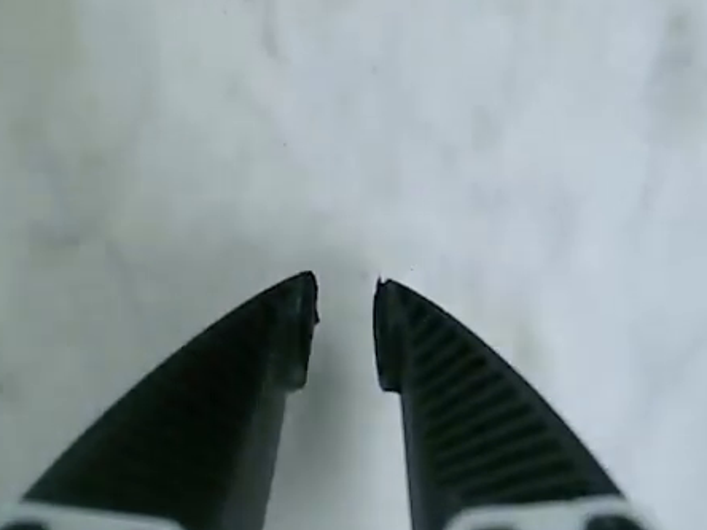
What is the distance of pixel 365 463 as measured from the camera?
14.8 cm

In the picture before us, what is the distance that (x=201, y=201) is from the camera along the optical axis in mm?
154

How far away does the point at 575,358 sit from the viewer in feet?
0.478

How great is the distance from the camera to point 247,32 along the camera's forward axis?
0.155 metres

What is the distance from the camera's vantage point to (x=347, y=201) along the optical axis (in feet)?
0.497

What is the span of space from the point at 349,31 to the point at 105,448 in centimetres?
9.9

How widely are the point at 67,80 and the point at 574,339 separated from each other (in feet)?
0.398

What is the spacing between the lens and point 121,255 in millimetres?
154

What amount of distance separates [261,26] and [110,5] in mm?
34

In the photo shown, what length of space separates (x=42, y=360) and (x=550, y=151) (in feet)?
0.377

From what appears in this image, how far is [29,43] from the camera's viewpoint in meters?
0.158

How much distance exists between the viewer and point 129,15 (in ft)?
0.516

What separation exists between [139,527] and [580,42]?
0.125 metres

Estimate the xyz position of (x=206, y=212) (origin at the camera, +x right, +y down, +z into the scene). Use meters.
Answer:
(-0.031, -0.011, 0.154)

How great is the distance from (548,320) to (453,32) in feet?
0.212

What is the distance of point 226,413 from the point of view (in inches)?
4.03

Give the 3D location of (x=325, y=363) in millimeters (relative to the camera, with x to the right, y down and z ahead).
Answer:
(-6, 20, 150)

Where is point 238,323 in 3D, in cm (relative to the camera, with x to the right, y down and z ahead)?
(-1.9, 1.0, 12.0)
